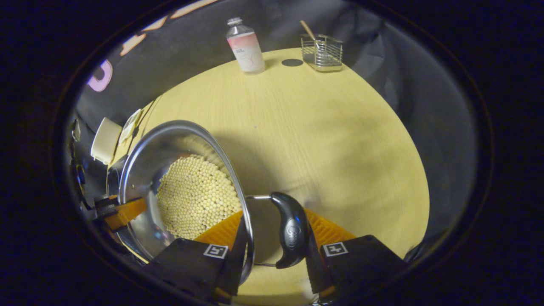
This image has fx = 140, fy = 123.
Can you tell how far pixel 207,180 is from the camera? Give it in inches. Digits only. 7.3
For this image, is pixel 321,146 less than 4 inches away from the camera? no
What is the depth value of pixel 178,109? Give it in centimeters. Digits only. 28.8
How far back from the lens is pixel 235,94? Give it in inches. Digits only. 10.4
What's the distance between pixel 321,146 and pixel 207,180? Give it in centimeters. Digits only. 17.9
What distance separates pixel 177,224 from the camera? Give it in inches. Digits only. 6.4
